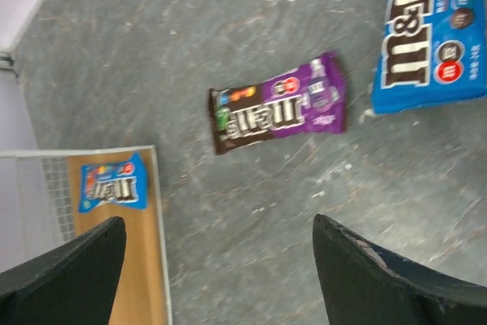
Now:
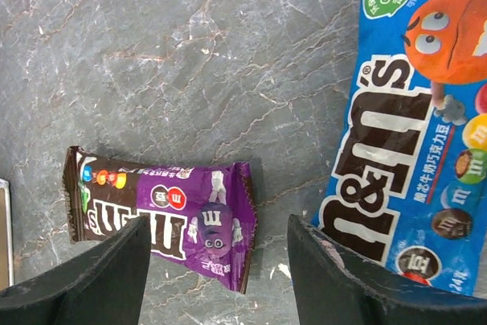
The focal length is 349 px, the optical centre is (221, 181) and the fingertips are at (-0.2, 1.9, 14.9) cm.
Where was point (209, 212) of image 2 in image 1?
[314, 85]
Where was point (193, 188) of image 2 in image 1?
[301, 74]
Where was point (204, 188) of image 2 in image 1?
[308, 72]
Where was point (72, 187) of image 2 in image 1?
[212, 117]
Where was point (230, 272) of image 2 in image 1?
[335, 119]
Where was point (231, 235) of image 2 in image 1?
[331, 95]
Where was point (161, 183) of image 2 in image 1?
[278, 80]
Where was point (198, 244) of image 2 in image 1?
[310, 108]
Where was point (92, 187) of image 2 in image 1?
[230, 105]
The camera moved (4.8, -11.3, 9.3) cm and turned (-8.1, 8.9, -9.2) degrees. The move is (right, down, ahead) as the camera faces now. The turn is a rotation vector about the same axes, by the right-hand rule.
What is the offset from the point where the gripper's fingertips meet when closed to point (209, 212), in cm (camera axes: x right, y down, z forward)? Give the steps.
Same point in image 1: (314, 85)
Lens distortion: small
With the camera's turn undone = (314, 85) rotated by (8.1, -8.9, 9.2) degrees = (279, 46)
Shift in y = 46 - 212 = -166 px
Pixels from centre = 46 - 181 = -135 px
Depth = (focal length * move down - pixels from centre * move ahead) / shift = (349 * (-11.3) - (-135) * 9.3) / (-166) = (-3943.7 - (-1255.5)) / (-166) = -2688.2 / (-166) = 16.2 cm
Right of the camera = (x - centre x) * depth / focal length = (209 - 221) * 16.2 / 349 = -0.6 cm
Down from the camera = (y - centre y) * depth / focal length = (212 - 181) * 16.2 / 349 = 1.4 cm
From the fingertips = (right, down, depth) - fingertips = (-0.6, 1.4, 16.2) - (-0.2, 1.9, 14.9) = (-0.4, -0.5, 1.3) cm
Between the fingers? maybe
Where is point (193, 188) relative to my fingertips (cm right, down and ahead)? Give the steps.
Same point in image 1: (301, 74)
Lens distortion: small
With the camera's turn undone = (301, 74) rotated by (8.1, -8.9, 9.2) degrees = (269, 32)
Shift in y = 32 - 188 = -156 px
Pixels from centre = 32 - 181 = -149 px
Depth = (focal length * move down - pixels from centre * move ahead) / shift = (349 * (-11.3) - (-149) * 9.3) / (-156) = (-3943.7 - (-1385.7)) / (-156) = -2558 / (-156) = 16.4 cm
Right of the camera = (x - centre x) * depth / focal length = (193 - 221) * 16.4 / 349 = -1.3 cm
Down from the camera = (y - centre y) * depth / focal length = (188 - 181) * 16.4 / 349 = 0.3 cm
From the fingertips = (right, down, depth) - fingertips = (-1.3, 0.3, 16.4) - (-0.2, 1.9, 14.9) = (-1.1, -1.6, 1.5) cm
Between the fingers? no
